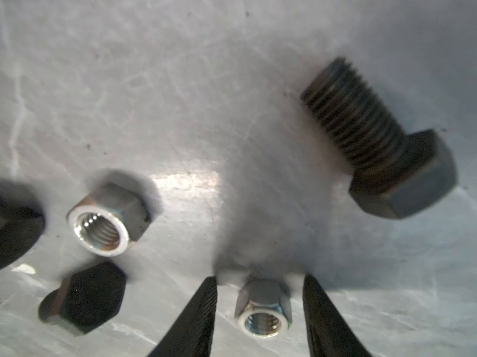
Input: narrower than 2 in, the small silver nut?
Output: yes
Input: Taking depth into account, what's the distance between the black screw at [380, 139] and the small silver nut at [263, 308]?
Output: 3.0 in
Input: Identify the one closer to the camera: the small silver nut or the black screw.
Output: the black screw
